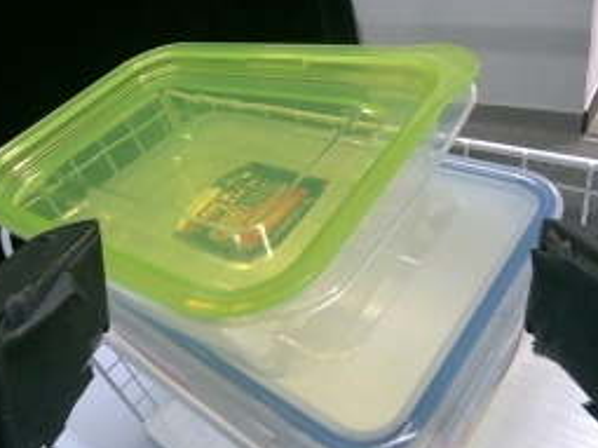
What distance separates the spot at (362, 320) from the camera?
about 15.4 cm

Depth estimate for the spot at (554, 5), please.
about 146.2 cm

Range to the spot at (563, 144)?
about 161.6 cm

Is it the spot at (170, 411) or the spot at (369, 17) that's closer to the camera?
the spot at (170, 411)

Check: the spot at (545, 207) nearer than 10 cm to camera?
nope

